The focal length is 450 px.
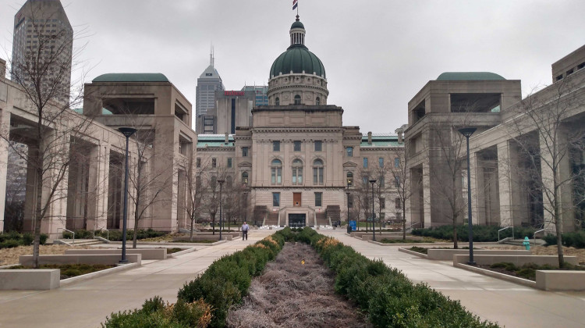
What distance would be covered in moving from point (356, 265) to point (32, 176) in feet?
98.5

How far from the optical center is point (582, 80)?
102 ft

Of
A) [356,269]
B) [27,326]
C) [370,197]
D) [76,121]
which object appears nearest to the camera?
[27,326]

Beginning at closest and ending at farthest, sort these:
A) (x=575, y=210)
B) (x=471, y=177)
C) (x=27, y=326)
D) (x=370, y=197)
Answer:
(x=27, y=326) < (x=575, y=210) < (x=471, y=177) < (x=370, y=197)

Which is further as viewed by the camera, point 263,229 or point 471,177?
point 263,229

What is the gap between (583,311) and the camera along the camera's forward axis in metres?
9.41

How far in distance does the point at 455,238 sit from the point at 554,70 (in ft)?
92.3

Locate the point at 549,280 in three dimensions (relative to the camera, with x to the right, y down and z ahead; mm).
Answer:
(6855, 3110, 12086)

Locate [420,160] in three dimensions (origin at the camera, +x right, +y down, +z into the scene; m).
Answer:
(14.01, -0.39, 49.78)

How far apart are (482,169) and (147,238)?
101ft

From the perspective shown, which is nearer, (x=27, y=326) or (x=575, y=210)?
(x=27, y=326)

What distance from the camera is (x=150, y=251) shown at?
21266 millimetres

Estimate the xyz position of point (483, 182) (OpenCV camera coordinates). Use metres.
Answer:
(17.91, 1.71, 42.38)

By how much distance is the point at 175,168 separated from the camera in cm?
4359

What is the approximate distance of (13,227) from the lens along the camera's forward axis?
3469 cm

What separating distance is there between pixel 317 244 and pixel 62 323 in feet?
46.4

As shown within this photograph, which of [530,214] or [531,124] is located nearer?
[531,124]

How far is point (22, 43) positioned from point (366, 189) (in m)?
47.5

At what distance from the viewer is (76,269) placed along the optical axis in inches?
588

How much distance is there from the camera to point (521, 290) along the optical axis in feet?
40.3

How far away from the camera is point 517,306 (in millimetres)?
9969

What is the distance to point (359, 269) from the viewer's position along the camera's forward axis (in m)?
10.3

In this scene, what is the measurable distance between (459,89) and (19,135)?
132ft
